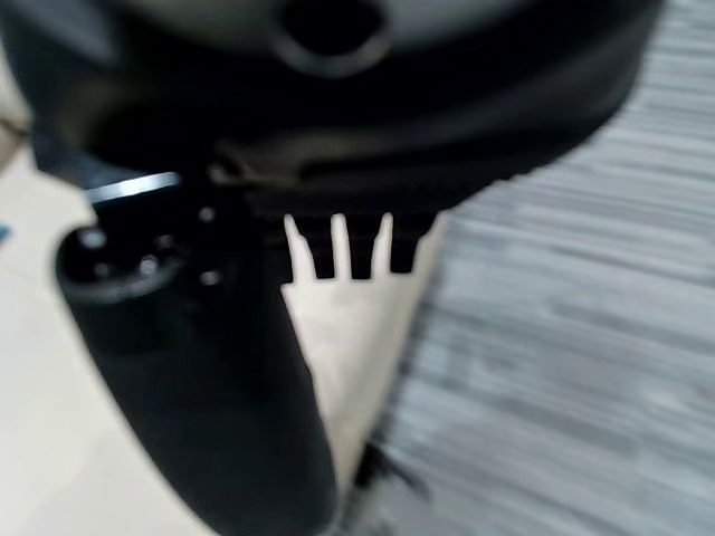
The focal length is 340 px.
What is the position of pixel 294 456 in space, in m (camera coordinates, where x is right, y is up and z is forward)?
(-0.016, -0.046, 0.088)

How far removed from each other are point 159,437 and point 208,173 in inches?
2.16

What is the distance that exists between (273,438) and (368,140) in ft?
0.229

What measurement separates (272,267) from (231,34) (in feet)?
0.146

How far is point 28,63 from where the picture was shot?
0.141 feet

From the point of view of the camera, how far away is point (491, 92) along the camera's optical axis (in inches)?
1.80

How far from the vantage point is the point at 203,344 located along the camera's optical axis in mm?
62

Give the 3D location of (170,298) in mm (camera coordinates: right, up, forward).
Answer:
(-31, -3, 57)

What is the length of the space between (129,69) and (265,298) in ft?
0.144

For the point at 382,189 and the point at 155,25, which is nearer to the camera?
the point at 155,25

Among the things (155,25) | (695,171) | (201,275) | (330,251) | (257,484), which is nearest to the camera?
(155,25)

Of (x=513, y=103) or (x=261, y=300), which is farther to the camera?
(x=261, y=300)

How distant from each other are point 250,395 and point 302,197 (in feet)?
0.143

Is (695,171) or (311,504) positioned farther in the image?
(695,171)

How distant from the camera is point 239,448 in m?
0.077

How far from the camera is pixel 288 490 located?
0.092m

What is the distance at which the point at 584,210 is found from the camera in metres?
0.856

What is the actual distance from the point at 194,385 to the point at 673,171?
117.8 cm

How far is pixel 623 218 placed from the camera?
839 millimetres

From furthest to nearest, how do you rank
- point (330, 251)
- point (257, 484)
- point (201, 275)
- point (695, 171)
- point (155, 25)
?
point (695, 171) → point (330, 251) → point (257, 484) → point (201, 275) → point (155, 25)

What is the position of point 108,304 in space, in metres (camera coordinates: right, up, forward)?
(-0.039, -0.004, 0.054)

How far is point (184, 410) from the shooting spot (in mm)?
68

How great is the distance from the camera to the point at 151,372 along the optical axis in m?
0.061
